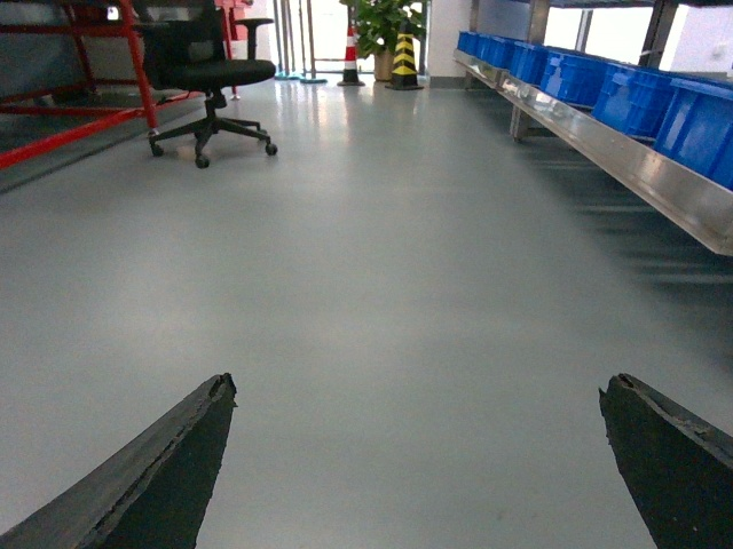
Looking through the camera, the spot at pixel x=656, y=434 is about 8.4 cm away.
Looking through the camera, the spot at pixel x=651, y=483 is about 8.6 cm away.
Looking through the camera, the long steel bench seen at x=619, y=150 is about 119.4 cm away.
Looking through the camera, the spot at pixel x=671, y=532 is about 8.2 cm away.
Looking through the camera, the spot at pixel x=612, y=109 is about 135.5 cm away.
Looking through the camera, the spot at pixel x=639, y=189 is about 108.5 cm away.
